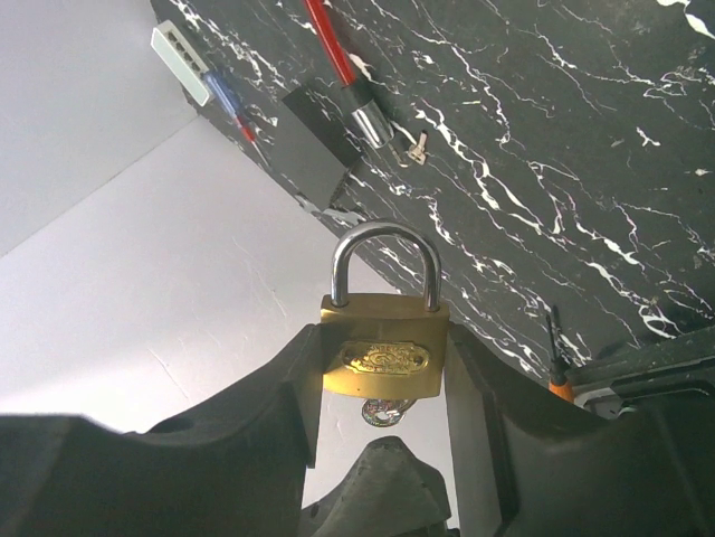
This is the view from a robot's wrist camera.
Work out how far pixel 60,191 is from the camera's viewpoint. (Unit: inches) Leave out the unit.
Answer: 31
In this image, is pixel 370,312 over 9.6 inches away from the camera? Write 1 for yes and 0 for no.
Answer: 0
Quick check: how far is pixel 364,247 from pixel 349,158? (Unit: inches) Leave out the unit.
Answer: 9
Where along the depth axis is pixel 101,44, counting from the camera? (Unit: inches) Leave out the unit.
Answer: 26
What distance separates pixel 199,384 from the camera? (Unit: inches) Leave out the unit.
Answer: 29
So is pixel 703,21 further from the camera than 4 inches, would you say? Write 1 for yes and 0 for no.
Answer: 1
